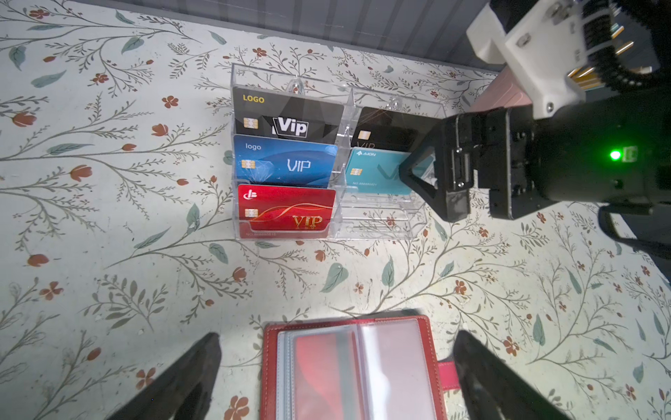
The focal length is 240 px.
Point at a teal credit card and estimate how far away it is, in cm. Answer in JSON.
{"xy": [371, 174], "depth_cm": 23.7}
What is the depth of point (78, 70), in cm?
25.1
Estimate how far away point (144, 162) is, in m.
0.231
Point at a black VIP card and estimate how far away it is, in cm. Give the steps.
Location: (271, 114)
Opposite edges: (234, 109), (339, 123)
Apparent span = √((339 - 234)² + (123 - 109)²) = 106 px
Real span ≈ 8.7 cm
Distance = focal length × real span / apparent span = 240 × 8.7 / 106 = 19.7 cm
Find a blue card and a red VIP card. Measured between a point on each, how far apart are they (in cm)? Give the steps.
Blue card: at (271, 161), depth ≈ 20.6 cm
Red VIP card: at (294, 209), depth ≈ 22.0 cm
Offset in the image plane ≈ 4.3 cm
Depth offset = 22.0 - 20.6 = 1.4 cm
Straight-line distance = √(offset in the image plane² + depth offset²) = √(4.3² + 1.4²) = 4.5 cm
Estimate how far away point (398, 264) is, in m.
0.263
